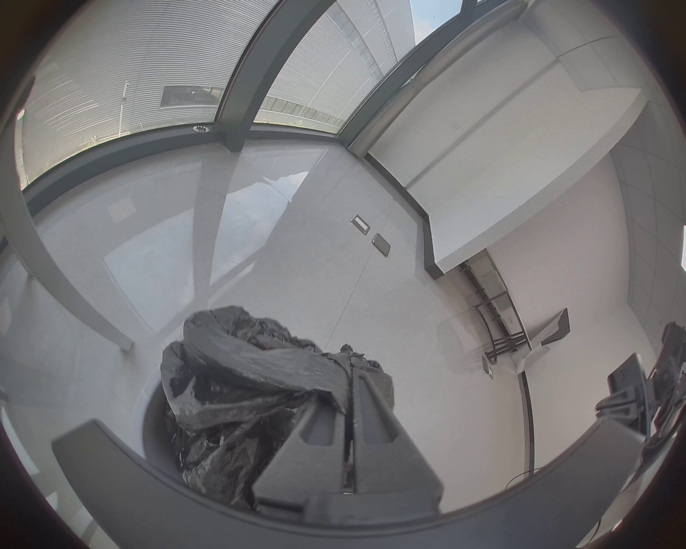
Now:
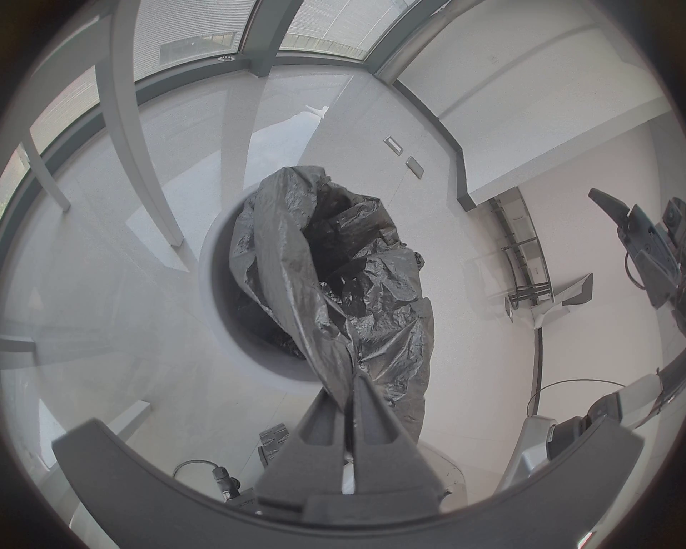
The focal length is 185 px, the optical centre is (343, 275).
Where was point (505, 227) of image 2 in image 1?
[475, 284]
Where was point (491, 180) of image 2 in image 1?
[458, 247]
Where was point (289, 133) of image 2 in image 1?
[252, 220]
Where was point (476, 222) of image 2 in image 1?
[446, 285]
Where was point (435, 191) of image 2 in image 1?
[402, 265]
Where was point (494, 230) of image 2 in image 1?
[464, 290]
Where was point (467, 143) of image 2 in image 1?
[434, 209]
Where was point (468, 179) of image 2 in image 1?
[435, 248]
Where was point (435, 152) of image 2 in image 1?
[402, 223]
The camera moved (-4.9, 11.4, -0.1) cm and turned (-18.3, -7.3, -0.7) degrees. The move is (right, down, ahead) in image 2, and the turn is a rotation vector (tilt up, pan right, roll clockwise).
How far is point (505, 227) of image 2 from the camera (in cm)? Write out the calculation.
Match in image 1: (475, 284)
Lens distortion: too large to triangulate
Depth by eye ≈ 190.5 cm
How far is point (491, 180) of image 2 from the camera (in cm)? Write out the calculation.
Match in image 1: (458, 247)
Lens distortion: too large to triangulate
Depth by eye ≈ 93.9 cm
